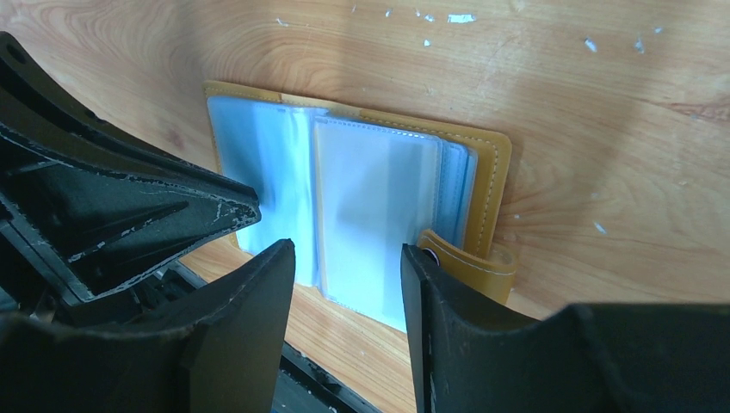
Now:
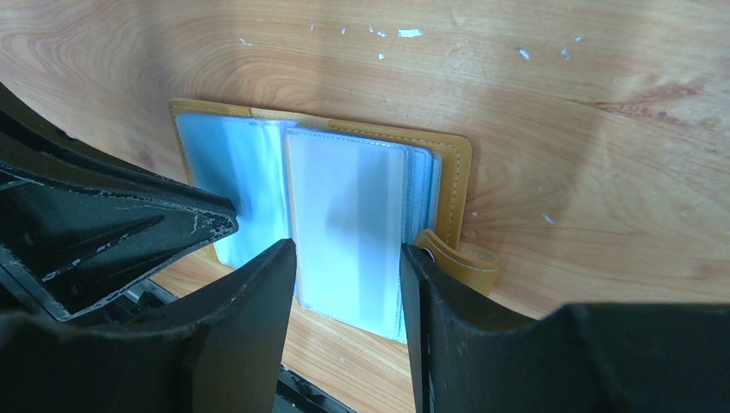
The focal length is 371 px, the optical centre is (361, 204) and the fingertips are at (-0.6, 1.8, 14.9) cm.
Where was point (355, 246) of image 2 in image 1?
[380, 242]
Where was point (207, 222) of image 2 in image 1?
[230, 210]
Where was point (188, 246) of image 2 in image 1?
[211, 234]
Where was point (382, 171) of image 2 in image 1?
[413, 166]
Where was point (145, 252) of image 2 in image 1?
[168, 238]
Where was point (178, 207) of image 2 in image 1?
[202, 195]
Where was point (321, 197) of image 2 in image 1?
[348, 190]
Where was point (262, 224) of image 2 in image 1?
[286, 215]
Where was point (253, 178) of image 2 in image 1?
[279, 167]
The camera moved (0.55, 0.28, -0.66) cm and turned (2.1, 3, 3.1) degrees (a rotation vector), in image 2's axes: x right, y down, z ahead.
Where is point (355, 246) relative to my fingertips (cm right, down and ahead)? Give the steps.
Match in image 1: (380, 242)
Lens distortion: small
With the camera's turn undone = (380, 242) rotated by (-2.1, -3, -3.1) degrees = (363, 255)
Parallax in y = 255 - 246 = 9 px, too small to triangulate
Depth by eye ≈ 16.0 cm
Right of the camera = (x - centre x) · depth / focal length = (355 - 361) · 16.0 / 371 = -0.3 cm
Down from the camera = (y - centre y) · depth / focal length = (246 - 204) · 16.0 / 371 = 1.8 cm
Offset = (right, down, depth) - fingertips = (-0.3, 1.8, 16.0) - (-0.6, 1.8, 14.9) = (0.3, 0.0, 1.1) cm
Between the fingers? maybe
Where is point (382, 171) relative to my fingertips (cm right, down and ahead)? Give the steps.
Match in image 1: (413, 166)
Lens distortion: small
With the camera's turn undone = (413, 166) rotated by (-2.1, -3, -3.1) degrees = (391, 178)
Parallax in x = 391 - 382 = 9 px, too small to triangulate
Depth by eye ≈ 14.0 cm
Right of the camera = (x - centre x) · depth / focal length = (382 - 361) · 14.0 / 371 = 0.8 cm
Down from the camera = (y - centre y) · depth / focal length = (171 - 204) · 14.0 / 371 = -1.2 cm
Offset = (right, down, depth) - fingertips = (0.8, -1.2, 14.0) - (-0.6, 1.8, 14.9) = (1.4, -3.0, -0.9) cm
Between the fingers? no
